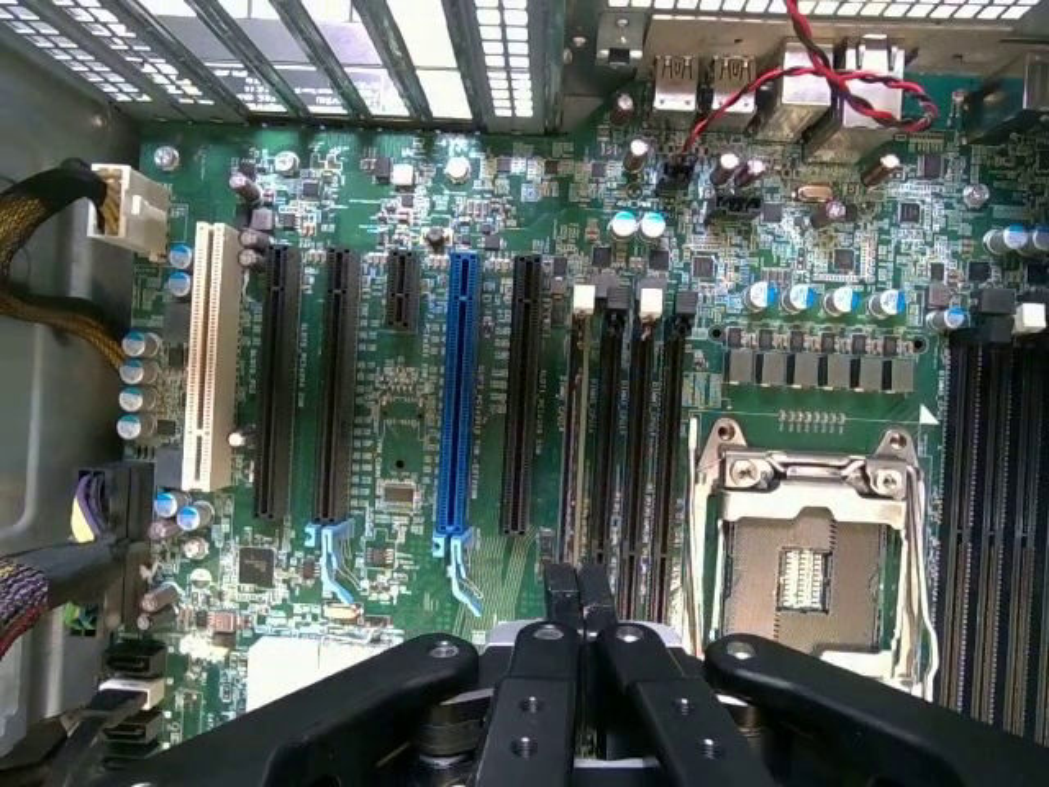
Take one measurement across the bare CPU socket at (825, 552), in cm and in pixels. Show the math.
Physical span ≈ 6.6 cm
Endpoints: (718, 546), (919, 558)
Apparent span = sqrt((919 - 718)^2 + (558 - 546)^2) = 201 px
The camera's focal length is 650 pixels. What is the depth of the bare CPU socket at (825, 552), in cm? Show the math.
Distance = focal length * physical span / apparent span = 650 * 6.6 / 201 = 21.3 cm
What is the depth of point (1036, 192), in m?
0.209
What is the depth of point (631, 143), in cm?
20.3
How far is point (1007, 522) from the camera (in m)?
0.208
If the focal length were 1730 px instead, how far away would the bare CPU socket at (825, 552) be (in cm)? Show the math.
Distance = focal length * physical span / apparent span = 1730 * 6.6 / 201 = 56.8 cm
